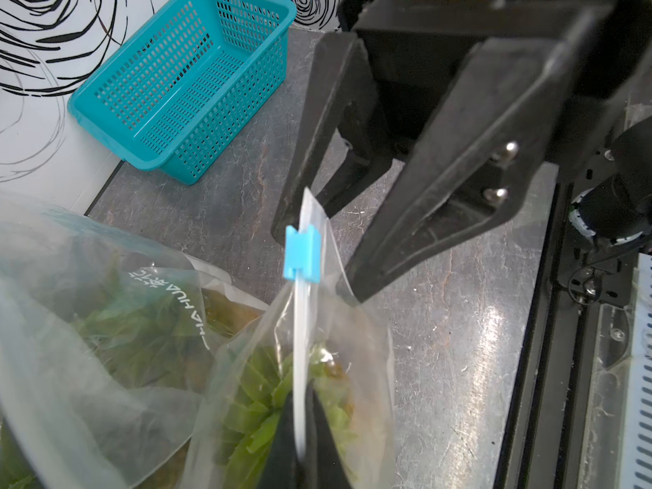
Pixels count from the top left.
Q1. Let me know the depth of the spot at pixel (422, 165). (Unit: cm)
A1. 8.3cm

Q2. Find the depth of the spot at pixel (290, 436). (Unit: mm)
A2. 69mm

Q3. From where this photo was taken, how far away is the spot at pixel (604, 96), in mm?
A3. 86mm

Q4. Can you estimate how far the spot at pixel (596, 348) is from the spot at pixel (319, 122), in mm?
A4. 406mm

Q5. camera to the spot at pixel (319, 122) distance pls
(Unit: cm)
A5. 10.6cm

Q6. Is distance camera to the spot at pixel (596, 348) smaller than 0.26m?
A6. no

